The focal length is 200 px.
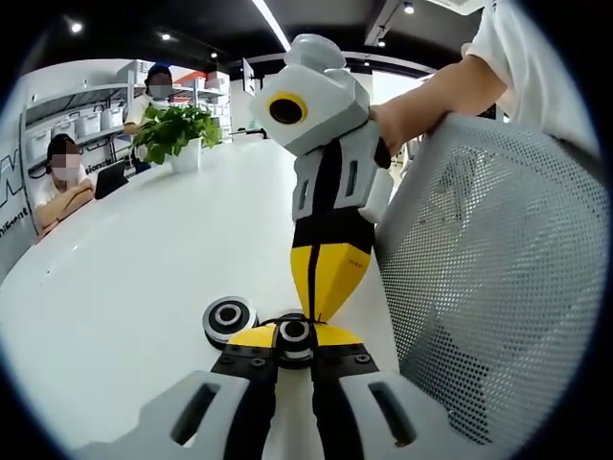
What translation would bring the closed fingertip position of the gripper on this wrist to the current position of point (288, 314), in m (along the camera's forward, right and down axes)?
(0.020, -0.013, 0.000)

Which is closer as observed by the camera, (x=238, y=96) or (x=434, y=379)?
(x=434, y=379)

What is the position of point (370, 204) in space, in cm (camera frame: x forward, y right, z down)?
(11.0, 3.9, -1.6)

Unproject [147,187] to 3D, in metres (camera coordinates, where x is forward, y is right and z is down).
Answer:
(0.559, -0.547, -0.161)

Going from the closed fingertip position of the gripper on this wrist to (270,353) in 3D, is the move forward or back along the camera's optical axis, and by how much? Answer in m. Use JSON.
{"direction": "back", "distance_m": 0.037}

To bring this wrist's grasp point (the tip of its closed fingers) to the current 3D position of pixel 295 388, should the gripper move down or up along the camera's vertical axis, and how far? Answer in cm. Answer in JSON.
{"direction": "down", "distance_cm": 4.2}

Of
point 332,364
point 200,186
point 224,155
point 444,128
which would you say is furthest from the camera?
point 224,155

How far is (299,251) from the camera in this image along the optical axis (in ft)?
0.451

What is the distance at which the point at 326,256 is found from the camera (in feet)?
0.383

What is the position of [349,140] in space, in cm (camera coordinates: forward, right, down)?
(13.1, 3.4, -6.5)

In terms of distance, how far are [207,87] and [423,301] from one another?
481.5 cm

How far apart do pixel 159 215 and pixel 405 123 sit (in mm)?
442

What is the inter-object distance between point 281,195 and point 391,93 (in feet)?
19.771

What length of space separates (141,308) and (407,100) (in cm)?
35.7

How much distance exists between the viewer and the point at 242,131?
1813 mm

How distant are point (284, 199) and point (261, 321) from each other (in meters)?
0.260

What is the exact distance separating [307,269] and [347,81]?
0.132 meters

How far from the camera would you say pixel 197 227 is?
28.9 centimetres

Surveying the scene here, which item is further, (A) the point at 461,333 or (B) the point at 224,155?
(B) the point at 224,155

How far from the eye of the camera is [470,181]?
0.441 ft

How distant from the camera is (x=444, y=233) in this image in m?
0.154

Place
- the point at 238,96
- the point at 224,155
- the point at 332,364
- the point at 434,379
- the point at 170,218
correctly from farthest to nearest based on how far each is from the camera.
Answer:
1. the point at 238,96
2. the point at 224,155
3. the point at 170,218
4. the point at 434,379
5. the point at 332,364

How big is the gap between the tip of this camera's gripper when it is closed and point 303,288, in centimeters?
2.5

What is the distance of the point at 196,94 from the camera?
8.449 feet

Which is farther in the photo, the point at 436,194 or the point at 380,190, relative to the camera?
the point at 436,194

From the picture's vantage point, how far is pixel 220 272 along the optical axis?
202 mm

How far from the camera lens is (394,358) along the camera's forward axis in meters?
0.114
